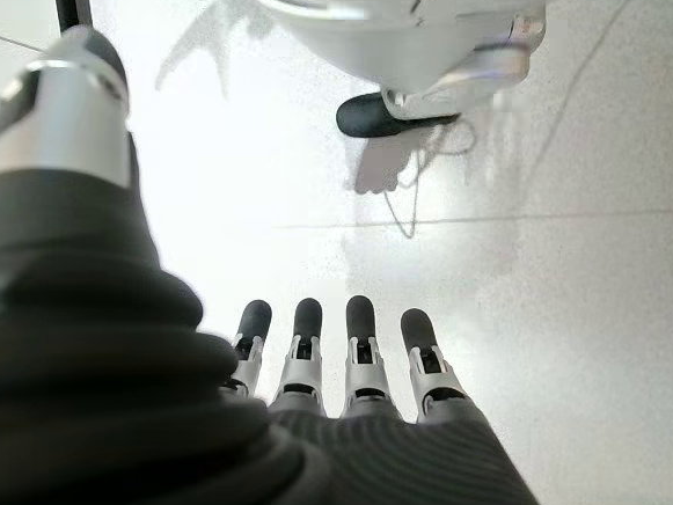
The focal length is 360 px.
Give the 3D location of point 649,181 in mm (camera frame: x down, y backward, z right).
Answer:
(-102, -547, 440)

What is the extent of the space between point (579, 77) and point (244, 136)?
0.512 m

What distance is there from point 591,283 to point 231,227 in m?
0.589

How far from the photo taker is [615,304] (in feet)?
1.953

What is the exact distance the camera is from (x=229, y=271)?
25.87 inches

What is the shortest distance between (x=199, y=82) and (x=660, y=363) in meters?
0.854

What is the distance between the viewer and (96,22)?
0.598 metres

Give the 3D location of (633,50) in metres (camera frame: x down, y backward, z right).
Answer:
(-0.274, -0.516, 0.399)

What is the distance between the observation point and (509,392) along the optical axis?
0.641 meters

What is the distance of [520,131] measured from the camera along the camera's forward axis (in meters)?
0.566

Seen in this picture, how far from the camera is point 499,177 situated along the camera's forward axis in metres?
0.583

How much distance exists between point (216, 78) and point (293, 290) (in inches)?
15.20

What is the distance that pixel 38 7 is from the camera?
483mm

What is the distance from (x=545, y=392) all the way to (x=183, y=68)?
802 mm

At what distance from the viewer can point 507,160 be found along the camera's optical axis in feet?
1.892

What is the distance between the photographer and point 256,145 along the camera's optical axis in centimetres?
62.1

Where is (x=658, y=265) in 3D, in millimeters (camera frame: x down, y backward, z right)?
(18, -572, 469)

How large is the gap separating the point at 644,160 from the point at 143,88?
2.568ft
